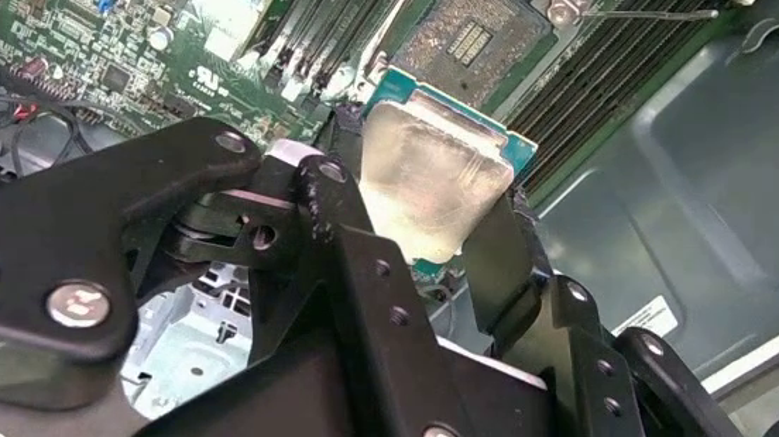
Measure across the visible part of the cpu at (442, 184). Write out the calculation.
Real size ≈ 4.0 cm
Opposite edges: (362, 138), (487, 211)
Apparent size = sqrt((487 - 362)^2 + (211 - 138)^2) = 145 px
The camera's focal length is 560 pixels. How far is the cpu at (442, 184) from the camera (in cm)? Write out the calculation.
Depth = focal length * real size / apparent size = 560 * 4.0 / 145 = 15.4 cm
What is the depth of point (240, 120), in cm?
28.7
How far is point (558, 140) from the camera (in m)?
0.288
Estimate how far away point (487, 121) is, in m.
0.143
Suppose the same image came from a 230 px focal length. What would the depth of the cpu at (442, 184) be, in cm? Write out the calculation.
Depth = focal length * real size / apparent size = 230 * 4.0 / 145 = 6.3 cm
